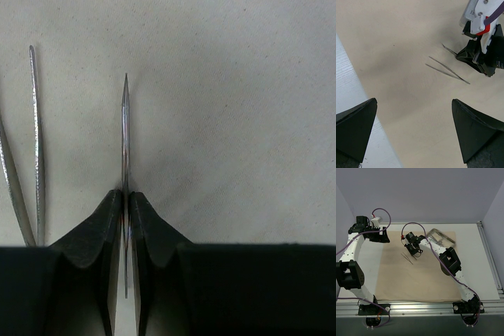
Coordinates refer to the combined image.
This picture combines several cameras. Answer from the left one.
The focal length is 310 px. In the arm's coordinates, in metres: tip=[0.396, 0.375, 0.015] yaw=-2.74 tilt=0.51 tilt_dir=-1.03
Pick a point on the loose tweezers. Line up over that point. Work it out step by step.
Loose tweezers: at (38, 156)
Going straight down, the gripper lands at: (120, 193)
Offset right in the image ≈ -0.037 m
Offset up in the image ≈ 0.021 m
Image right, in the arm's axes = (cos(yaw), sin(yaw)) = (cos(-2.74), sin(-2.74)) = (-0.920, -0.391)
Image up, in the arm's axes = (-sin(yaw), cos(yaw)) = (0.391, -0.920)
Move = offset right * image right + offset up * image up = -0.037 * (-0.920, -0.391) + 0.021 * (0.391, -0.920) = (0.042, -0.005) m
Target = tip + move = (0.396, 0.375) + (0.042, -0.005) = (0.438, 0.370) m
Length of the move = sqrt(0.042^2 + (-0.005)^2) = 0.042 m
Lined up to begin with (within 0.02 m)? 0.042 >= 0.02, so no
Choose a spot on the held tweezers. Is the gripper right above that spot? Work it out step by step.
Held tweezers: at (125, 140)
Going straight down, the gripper lands at: (120, 193)
Offset right in the image ≈ 0.002 m
Offset up in the image ≈ 0.028 m
Image right, in the arm's axes = (cos(yaw), sin(yaw)) = (cos(-2.74), sin(-2.74)) = (-0.920, -0.391)
Image up, in the arm's axes = (-sin(yaw), cos(yaw)) = (0.391, -0.920)
Move = offset right * image right + offset up * image up = 0.002 * (-0.920, -0.391) + 0.028 * (0.391, -0.920) = (0.009, -0.027) m
Target = tip + move = (0.396, 0.375) + (0.009, -0.027) = (0.405, 0.348) m
Length of the move = sqrt(0.009^2 + (-0.027)^2) = 0.028 m
Lined up (within 0.02 m)? 0.028 >= 0.02, so no
